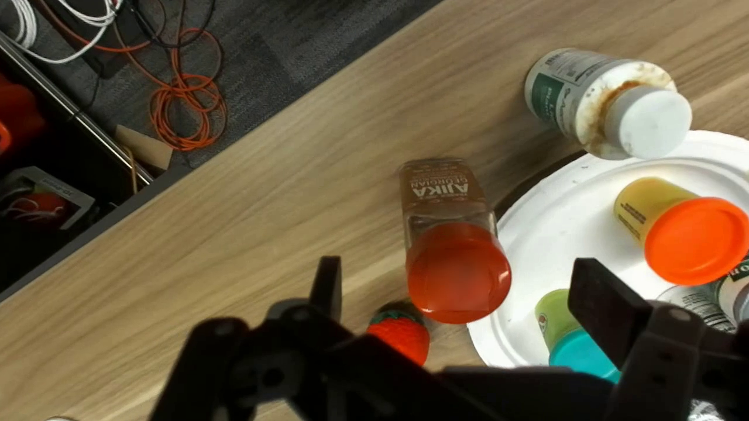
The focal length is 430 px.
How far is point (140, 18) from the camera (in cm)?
120.9
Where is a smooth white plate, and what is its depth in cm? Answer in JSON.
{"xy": [557, 227], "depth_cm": 28.4}
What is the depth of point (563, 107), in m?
0.196
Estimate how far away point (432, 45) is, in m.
0.241
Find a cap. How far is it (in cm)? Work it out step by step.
Pixel: (648, 116)
Opposite edges: (640, 157), (655, 87)
Span in the image = √((655 − 640)² + (157 − 87)²) = 72 px
True span ≈ 2.6 cm
Depth = focal length × true span ÷ span in the image = 430 × 2.6 ÷ 72 = 15.5 cm
